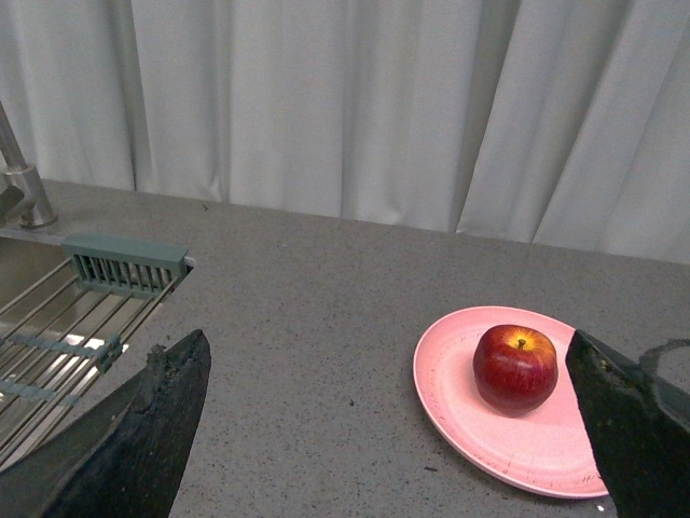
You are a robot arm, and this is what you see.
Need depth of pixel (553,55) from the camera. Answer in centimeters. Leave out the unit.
56
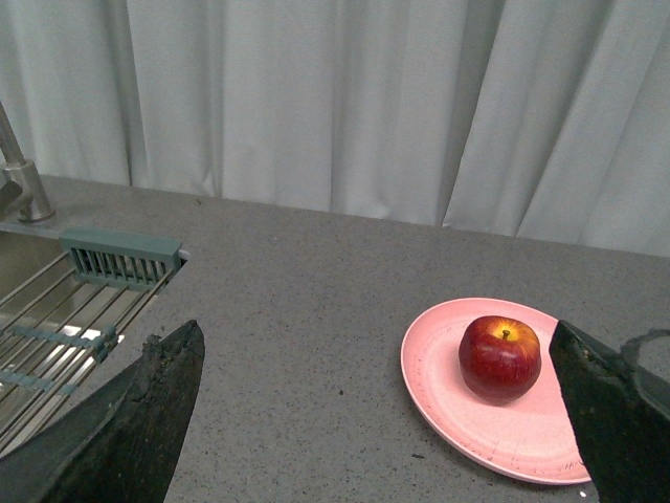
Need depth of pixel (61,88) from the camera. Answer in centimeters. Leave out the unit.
73
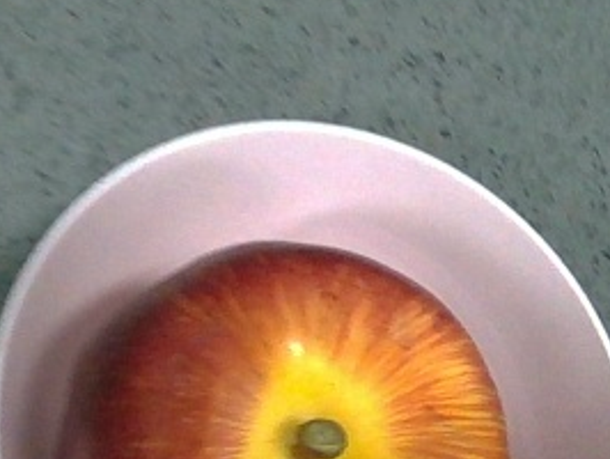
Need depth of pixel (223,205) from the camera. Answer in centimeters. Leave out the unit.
20
